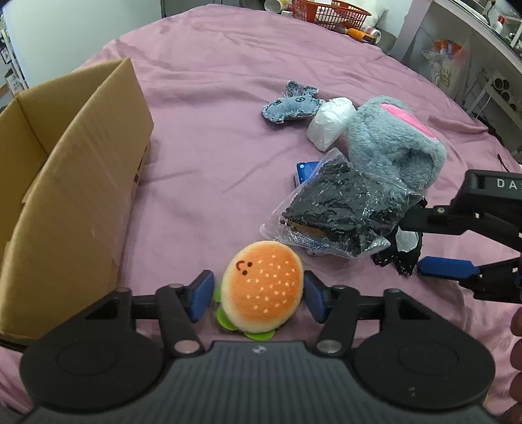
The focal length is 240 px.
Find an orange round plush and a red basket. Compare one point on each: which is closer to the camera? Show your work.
Orange round plush: pixel (261, 284), depth ≈ 12.2 cm
Red basket: pixel (348, 19), depth ≈ 42.3 cm
Compare the depths: 12.2 < 42.3
Closer: orange round plush
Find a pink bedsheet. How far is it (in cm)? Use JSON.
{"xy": [209, 67], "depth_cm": 27.2}
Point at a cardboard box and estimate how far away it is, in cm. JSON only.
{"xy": [75, 134], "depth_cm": 9.0}
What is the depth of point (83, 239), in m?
0.101
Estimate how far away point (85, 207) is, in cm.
10.4
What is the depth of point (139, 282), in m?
0.144
